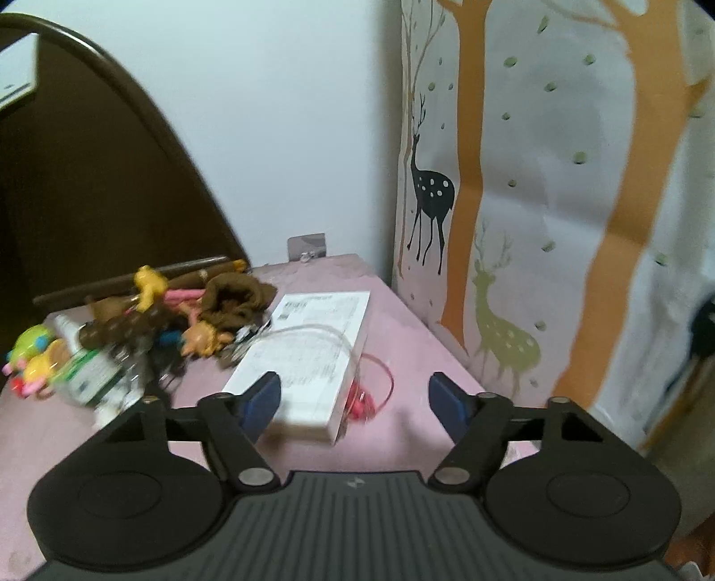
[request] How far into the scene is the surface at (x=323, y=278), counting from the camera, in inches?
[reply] Approximately 16.2 inches
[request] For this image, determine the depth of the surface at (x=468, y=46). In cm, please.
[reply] Approximately 16.9 centimetres
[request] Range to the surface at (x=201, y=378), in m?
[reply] Approximately 0.251 metres
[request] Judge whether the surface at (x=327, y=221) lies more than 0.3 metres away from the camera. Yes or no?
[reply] Yes
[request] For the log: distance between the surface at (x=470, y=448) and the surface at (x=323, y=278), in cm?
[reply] Approximately 35.4 centimetres
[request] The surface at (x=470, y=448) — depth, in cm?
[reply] Approximately 6.9 centimetres
